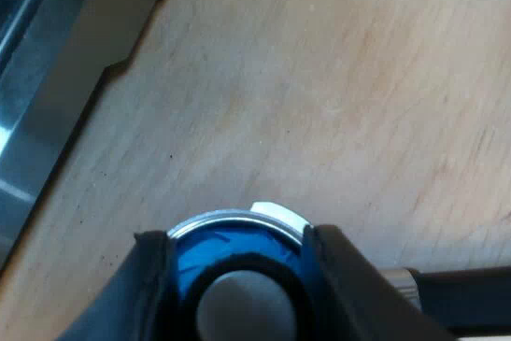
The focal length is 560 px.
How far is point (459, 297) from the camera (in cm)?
18.2
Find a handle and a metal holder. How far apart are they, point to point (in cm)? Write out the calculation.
Handle: at (467, 289), depth ~ 18.4 cm
Metal holder: at (229, 217), depth ~ 16.6 cm
Offset across the image ~ 8.1 cm
Depth offset = 18.4 - 16.6 = 1.8 cm
Total distance = sqrt(offset across the image**2 + depth offset**2) = sqrt(8.1**2 + 1.8**2) = 8.3 cm
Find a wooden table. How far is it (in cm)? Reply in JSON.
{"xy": [336, 79], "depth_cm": 23.4}
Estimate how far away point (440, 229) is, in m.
0.217
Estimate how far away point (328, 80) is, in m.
0.234
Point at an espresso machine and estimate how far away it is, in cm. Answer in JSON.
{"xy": [9, 98], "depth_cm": 18.1}
